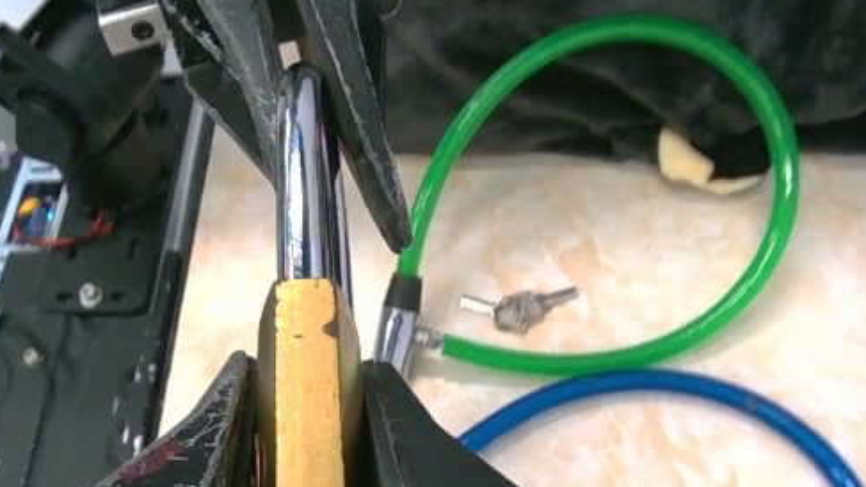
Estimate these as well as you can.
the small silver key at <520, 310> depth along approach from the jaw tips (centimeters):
18.8
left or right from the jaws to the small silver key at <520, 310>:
right
